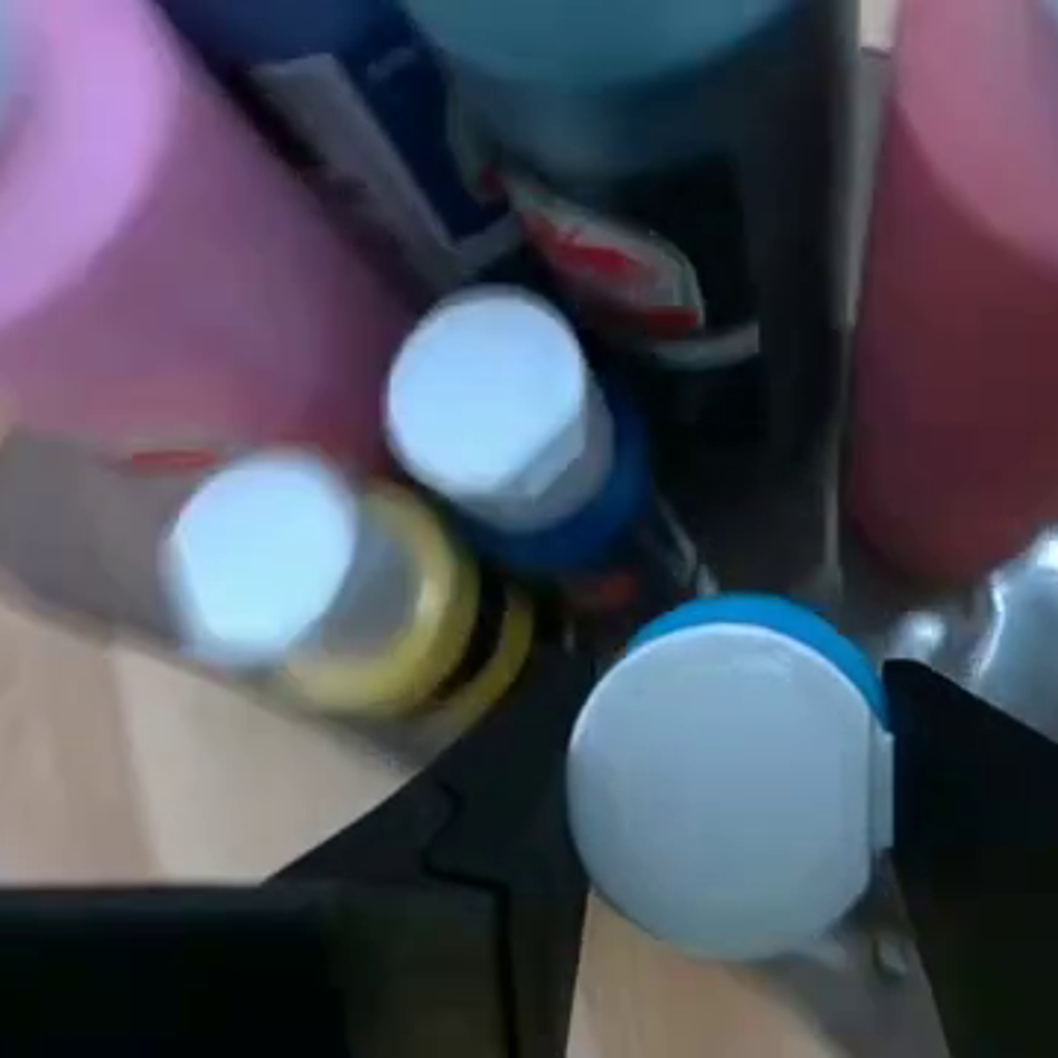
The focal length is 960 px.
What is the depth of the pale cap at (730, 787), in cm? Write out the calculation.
Real size ≈ 3.1 cm
Edge pixels: (730, 595), (730, 959)
Size in the image = 959 - 595 = 364 px
Depth = focal length * real size / size in the image = 960 * 3.1 / 364 = 8.2 cm
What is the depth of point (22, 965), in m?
0.04
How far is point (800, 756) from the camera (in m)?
0.08
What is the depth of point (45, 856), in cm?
22.8
